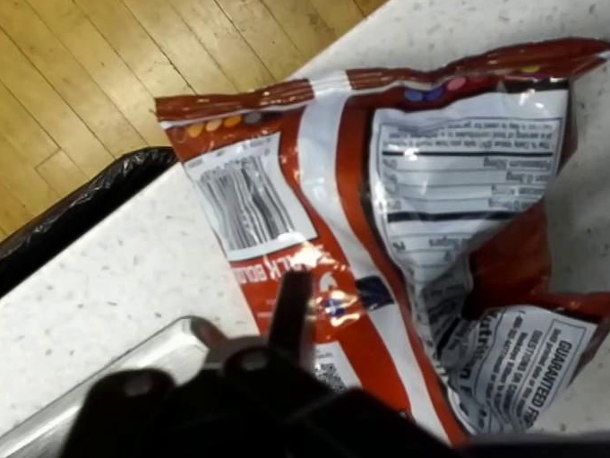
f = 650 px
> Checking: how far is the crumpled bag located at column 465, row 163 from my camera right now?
0.164 metres.
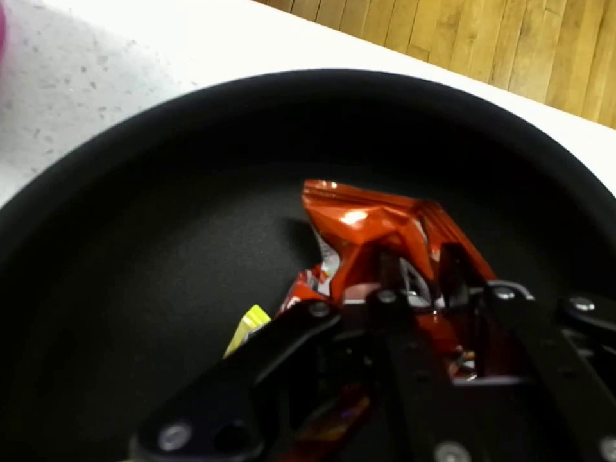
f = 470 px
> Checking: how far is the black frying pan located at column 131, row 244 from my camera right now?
0.182 metres.
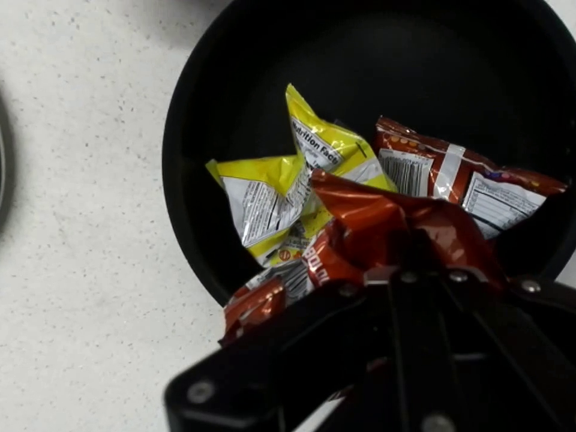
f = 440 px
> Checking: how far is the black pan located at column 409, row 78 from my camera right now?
0.303 metres.
